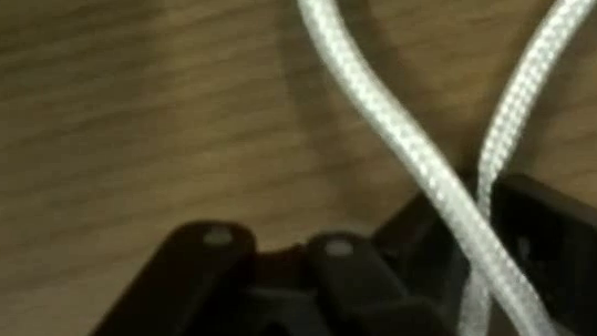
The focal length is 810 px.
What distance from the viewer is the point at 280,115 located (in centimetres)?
16.6

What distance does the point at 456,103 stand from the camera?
0.535 feet

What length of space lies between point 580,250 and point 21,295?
11.5 centimetres

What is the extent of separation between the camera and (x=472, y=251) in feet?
0.501

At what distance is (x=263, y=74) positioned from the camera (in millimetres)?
163

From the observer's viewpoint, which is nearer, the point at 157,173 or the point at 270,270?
the point at 270,270

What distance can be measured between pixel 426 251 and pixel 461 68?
50 millimetres

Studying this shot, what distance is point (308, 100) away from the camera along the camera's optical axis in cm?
16.4

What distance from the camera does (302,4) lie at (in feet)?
0.510

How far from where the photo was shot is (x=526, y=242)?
153 millimetres

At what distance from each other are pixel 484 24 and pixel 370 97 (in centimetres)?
2.7

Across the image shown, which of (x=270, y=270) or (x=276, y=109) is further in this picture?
(x=276, y=109)

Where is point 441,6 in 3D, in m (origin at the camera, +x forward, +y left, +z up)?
(0.158, -0.028, 0.032)

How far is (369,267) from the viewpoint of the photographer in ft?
0.392

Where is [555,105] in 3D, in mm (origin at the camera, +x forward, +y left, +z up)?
(162, -52, 13)

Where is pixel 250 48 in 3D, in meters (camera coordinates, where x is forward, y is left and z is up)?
(0.162, 0.009, 0.024)

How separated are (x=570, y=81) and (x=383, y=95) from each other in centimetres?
3.8

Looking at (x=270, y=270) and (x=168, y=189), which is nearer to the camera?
(x=270, y=270)

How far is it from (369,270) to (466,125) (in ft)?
0.185

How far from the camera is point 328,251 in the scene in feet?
0.407
